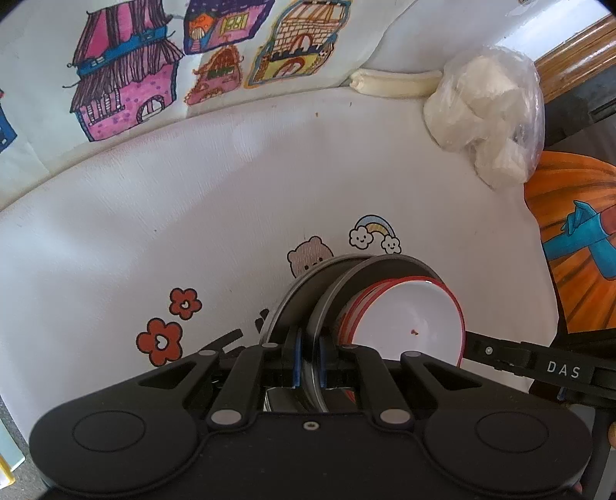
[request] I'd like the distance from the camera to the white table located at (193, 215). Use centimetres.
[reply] Around 18.6cm.
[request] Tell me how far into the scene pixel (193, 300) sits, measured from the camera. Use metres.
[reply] Around 0.178m.
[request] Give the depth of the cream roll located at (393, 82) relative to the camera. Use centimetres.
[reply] Around 28.7cm.
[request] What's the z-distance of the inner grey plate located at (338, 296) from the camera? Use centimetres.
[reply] Around 15.1cm.
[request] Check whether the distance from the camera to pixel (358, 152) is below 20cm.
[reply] No.
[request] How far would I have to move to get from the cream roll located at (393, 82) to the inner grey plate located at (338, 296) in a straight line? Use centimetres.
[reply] Around 28.6cm.
